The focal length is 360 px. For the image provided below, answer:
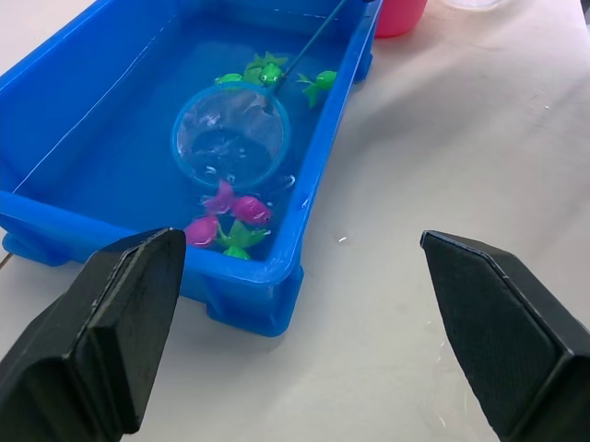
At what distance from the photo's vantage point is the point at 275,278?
0.474 ft

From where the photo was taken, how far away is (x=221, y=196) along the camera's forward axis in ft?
0.707

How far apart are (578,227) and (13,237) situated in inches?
14.18

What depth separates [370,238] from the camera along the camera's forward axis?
23.5 cm

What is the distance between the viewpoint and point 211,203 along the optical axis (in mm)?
217

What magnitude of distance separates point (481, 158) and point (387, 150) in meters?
0.076

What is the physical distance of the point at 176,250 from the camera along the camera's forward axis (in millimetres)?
91

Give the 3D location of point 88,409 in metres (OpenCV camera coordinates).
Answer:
(-0.032, 0.029, 0.055)

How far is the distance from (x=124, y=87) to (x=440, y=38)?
314 mm

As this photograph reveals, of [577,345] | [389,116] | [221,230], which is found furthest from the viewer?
[389,116]

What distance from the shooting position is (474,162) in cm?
28.3

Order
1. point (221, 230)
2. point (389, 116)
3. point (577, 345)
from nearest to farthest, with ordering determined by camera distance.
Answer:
point (577, 345) < point (221, 230) < point (389, 116)

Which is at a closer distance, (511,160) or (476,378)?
(476,378)

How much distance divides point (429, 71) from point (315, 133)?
21.8 cm

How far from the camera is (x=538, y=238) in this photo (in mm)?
247

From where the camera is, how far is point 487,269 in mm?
70

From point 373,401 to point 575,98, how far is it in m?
0.332

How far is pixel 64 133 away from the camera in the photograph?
236 mm

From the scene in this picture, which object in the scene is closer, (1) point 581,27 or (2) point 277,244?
(2) point 277,244

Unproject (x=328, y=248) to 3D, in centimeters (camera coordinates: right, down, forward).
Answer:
(2.2, 1.7, 22.7)

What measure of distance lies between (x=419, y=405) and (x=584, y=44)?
16.35 inches

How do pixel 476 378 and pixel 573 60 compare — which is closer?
pixel 476 378

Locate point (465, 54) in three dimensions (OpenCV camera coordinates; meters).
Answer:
(0.173, -0.168, 0.361)
